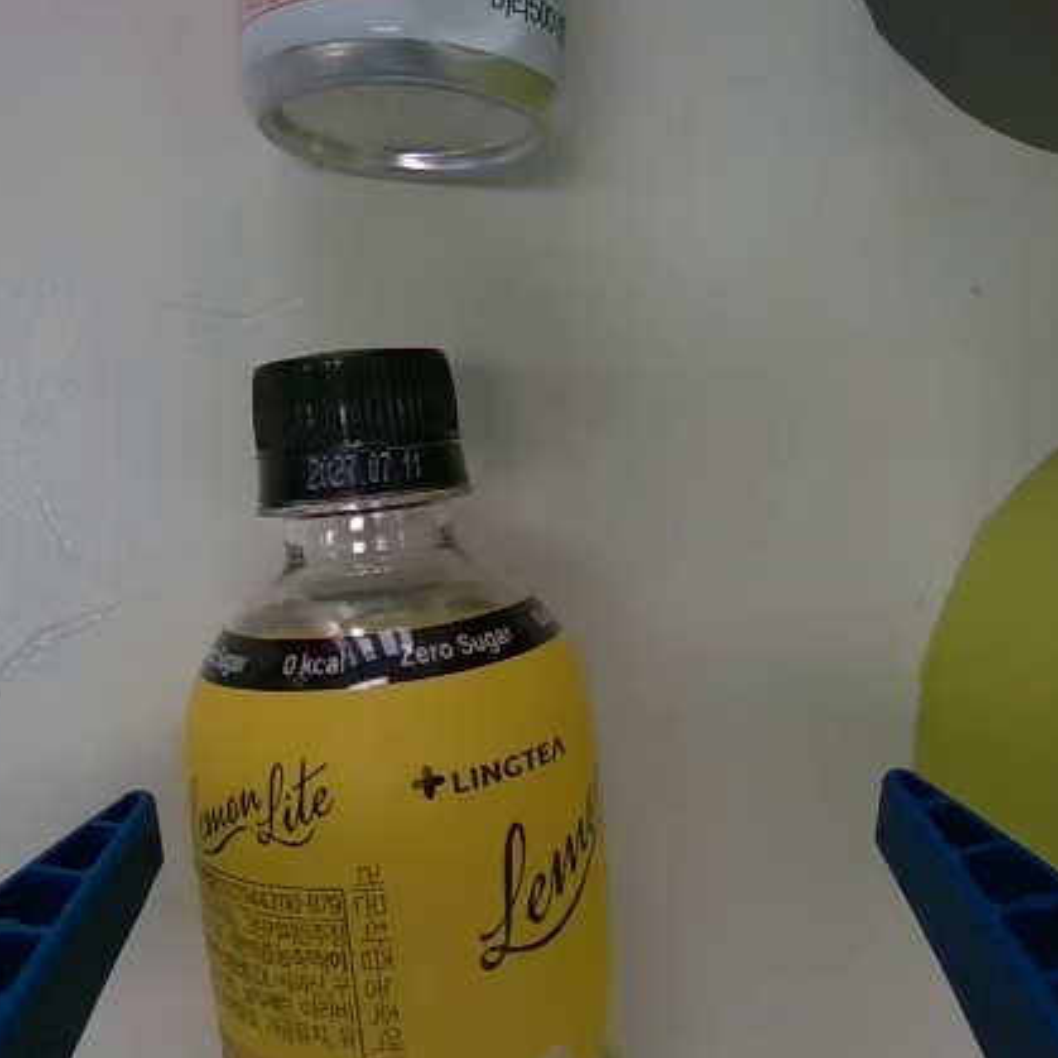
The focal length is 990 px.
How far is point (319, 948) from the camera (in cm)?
12.7
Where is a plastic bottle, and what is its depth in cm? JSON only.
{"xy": [412, 902], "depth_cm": 12.6}
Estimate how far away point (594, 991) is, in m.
0.142
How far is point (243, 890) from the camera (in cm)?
13.1
